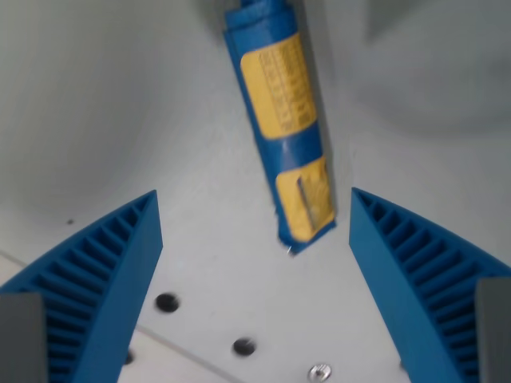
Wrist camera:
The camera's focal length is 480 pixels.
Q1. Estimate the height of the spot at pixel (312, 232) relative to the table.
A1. 26 mm

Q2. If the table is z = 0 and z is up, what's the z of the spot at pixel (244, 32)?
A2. 24 mm

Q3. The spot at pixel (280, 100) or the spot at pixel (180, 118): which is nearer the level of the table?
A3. the spot at pixel (180, 118)

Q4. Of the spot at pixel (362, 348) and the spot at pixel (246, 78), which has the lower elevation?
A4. the spot at pixel (362, 348)

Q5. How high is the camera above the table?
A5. 292 mm

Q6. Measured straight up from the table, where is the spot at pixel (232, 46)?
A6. 18 mm

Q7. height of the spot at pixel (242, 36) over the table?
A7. 23 mm

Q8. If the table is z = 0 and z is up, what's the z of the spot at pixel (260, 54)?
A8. 27 mm

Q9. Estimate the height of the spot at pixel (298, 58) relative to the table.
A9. 24 mm

